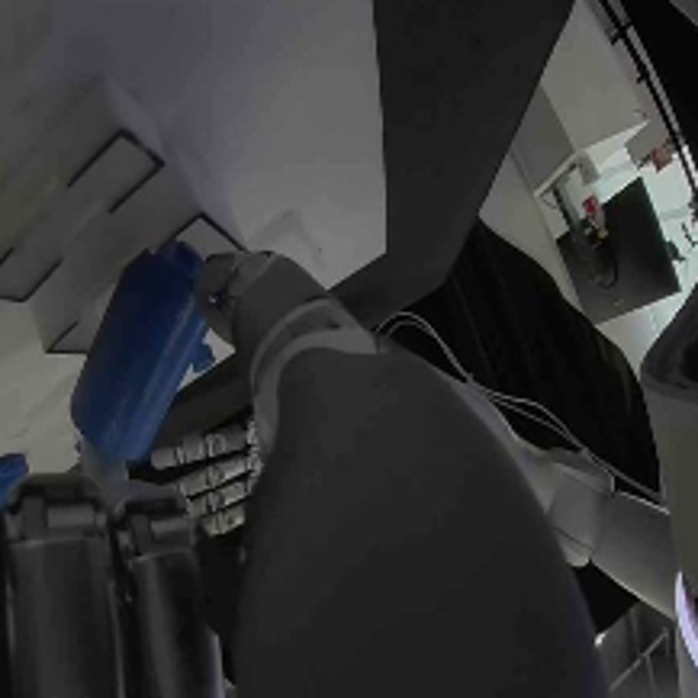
which is nearer, the spot at [500, 278] or the spot at [88, 159]
Answer in a sentence.
Answer: The spot at [500, 278] and the spot at [88, 159] differ in depth, and the closer of them is the spot at [88, 159].
camera to the spot at [239, 184] distance pls
I need it in inches. Roughly is fine. Answer in a sentence.
Answer: In this image, the depth of the spot at [239, 184] is roughly 6 inches.
How far from the camera would you say the spot at [281, 91] is? I need it in inches. Roughly is fine. Answer in a sentence.
Answer: The depth at the spot at [281, 91] is 5 inches.
Between the spot at [554, 258] and the spot at [88, 159], what's the distance? I need it in inches. Roughly is fine. Answer in a sentence.
Answer: The vector from the spot at [554, 258] to the spot at [88, 159] has a length of 65 inches.
Distance of the spot at [20, 120] from the lens? I need it in inches. Roughly is fine. Answer in a sentence.
Answer: In camera coordinates, the spot at [20, 120] has a depth of 3 inches.
The spot at [554, 258] — depth? I need it in inches. Roughly is fine. Answer in a sentence.
Answer: The z-distance from the camera to the spot at [554, 258] is 60 inches.
Find the distance between the spot at [413, 30] and the camera. I need it in inches. Roughly is fine. Answer in a sentence.
Answer: The estimated depth of the spot at [413, 30] from the camera is 5 inches.
